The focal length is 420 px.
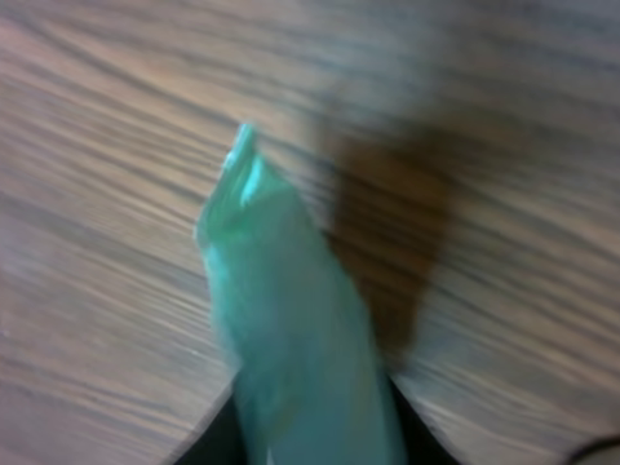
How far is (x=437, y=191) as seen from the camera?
121 mm

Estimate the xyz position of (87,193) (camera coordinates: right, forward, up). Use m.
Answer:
(-0.084, 0.162, 0.015)

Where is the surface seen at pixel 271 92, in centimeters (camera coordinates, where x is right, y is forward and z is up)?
(-1.1, 12.2, 4.1)

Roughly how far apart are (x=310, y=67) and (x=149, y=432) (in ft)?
0.69

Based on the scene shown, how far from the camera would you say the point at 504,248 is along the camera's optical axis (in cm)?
12.3

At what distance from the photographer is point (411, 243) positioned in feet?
0.43

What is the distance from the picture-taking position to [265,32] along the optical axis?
0.12m

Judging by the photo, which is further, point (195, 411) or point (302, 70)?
point (195, 411)

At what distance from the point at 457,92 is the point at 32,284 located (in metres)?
0.20

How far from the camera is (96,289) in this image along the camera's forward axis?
187 millimetres

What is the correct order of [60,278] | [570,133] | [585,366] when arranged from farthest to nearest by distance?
[60,278] > [585,366] > [570,133]

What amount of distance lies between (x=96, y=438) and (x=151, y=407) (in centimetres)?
6.3

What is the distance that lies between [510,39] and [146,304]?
164 mm

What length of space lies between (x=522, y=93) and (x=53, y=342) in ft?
0.76

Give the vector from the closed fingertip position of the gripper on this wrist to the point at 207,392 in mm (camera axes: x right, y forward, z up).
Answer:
(-52, 103, -40)

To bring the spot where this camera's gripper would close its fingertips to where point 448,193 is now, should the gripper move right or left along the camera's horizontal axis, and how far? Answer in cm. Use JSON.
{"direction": "right", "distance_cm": 3.6}

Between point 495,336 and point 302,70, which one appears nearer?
point 302,70

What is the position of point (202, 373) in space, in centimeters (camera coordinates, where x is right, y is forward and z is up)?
(-4.9, 19.3, -6.4)

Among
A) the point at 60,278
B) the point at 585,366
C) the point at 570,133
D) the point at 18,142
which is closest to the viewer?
the point at 570,133

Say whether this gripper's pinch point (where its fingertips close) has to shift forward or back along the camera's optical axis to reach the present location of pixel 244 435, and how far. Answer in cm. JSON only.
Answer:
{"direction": "back", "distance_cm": 3.0}

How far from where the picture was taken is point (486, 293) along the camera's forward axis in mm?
132

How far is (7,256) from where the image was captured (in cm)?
19.4

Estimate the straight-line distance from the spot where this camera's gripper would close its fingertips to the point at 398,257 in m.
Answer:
0.05

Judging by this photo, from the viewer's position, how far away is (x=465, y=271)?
13.0 cm

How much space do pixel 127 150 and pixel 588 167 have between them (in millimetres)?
142

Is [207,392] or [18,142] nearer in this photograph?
[18,142]

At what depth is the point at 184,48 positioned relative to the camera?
124 mm
